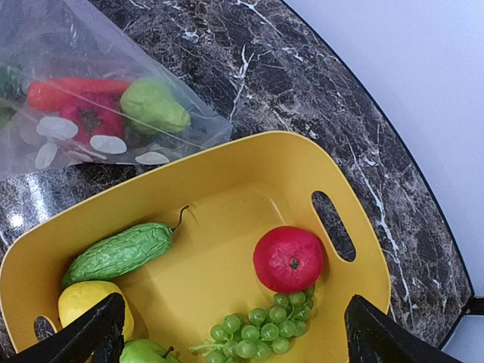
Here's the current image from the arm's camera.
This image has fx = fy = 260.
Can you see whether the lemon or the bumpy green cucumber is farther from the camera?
The bumpy green cucumber.
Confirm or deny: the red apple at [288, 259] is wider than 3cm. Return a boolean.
True
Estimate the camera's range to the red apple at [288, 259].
23.5cm.
